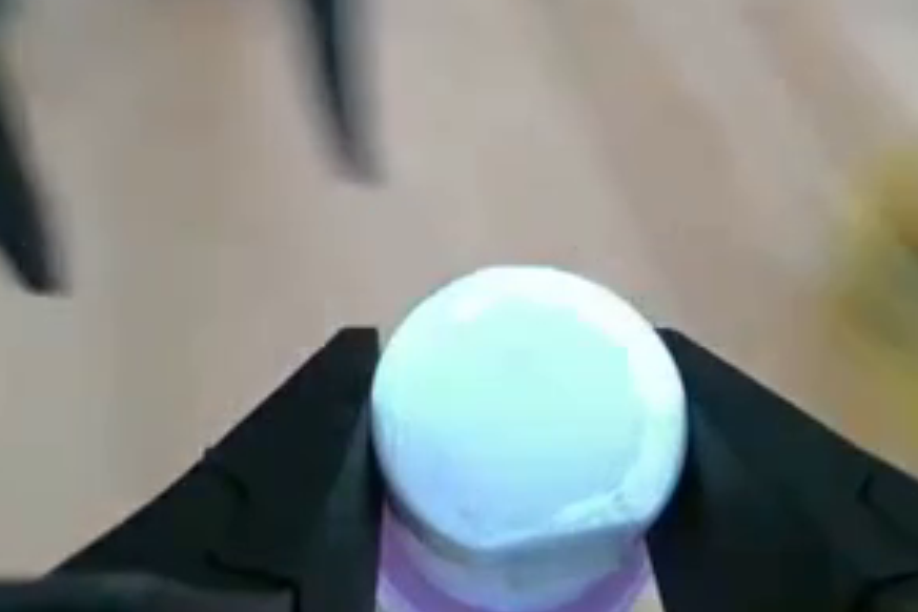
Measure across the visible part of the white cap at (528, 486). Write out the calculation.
Real span ≈ 3.0 cm
Opposite edges: (528, 269), (528, 610)
Span in pixels = 610 - 269 = 341 px
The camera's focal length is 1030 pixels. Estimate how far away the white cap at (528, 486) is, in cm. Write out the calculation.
Distance from the camera = focal length × real span / span in pixels = 1030 × 3.0 / 341 = 9.1 cm
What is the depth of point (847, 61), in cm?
45.2
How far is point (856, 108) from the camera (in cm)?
43.4
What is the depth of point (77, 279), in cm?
35.5
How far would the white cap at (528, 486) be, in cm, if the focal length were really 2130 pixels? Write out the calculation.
Distance from the camera = focal length × real span / span in pixels = 2130 × 3.0 / 341 = 18.7 cm
